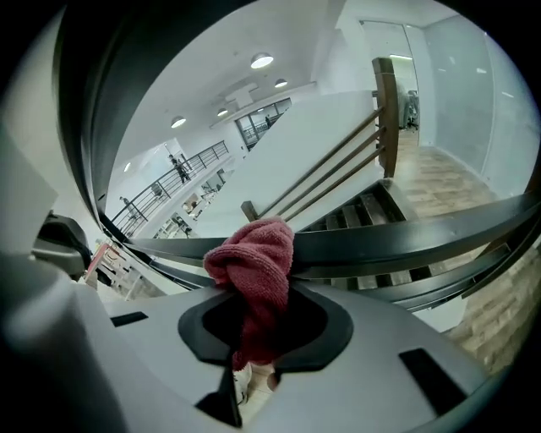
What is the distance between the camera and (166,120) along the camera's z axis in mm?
3470

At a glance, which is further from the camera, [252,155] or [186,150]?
[186,150]

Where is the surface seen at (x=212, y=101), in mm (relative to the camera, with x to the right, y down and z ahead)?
(-2892, -5785, 5124)

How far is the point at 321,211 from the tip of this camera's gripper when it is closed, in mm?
1976

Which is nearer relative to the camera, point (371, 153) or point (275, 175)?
point (371, 153)

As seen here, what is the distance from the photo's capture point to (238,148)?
7.921 m

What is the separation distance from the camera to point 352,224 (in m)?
1.397

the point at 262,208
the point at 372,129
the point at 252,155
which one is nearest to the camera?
the point at 372,129

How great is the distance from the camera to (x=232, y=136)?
743.9 cm

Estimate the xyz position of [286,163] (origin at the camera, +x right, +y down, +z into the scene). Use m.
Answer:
(0.244, -0.641, 1.596)

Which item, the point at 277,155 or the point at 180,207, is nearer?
the point at 277,155

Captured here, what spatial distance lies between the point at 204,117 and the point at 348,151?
7.692m

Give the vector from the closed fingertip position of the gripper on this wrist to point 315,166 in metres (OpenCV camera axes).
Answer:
(0.593, -0.630, 1.372)

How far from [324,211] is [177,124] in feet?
16.535

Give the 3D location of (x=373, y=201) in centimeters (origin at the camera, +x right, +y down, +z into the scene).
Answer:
(127.3, -13.6, 130.0)

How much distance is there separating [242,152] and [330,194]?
788.8 centimetres

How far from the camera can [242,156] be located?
8.233 m

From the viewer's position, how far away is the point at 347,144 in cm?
120.0

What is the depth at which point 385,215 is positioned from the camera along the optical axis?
1123 millimetres

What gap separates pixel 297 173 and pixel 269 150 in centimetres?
48.5

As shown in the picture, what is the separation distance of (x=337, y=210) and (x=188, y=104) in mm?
6858

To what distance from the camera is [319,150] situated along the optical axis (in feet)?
4.450

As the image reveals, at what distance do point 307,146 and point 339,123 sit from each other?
0.446 metres

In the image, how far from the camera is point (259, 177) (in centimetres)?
185.2

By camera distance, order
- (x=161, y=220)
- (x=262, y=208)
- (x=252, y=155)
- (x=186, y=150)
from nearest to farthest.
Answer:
(x=252, y=155) → (x=262, y=208) → (x=161, y=220) → (x=186, y=150)

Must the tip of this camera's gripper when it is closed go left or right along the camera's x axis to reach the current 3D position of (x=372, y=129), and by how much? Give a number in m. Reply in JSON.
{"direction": "right", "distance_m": 1.137}
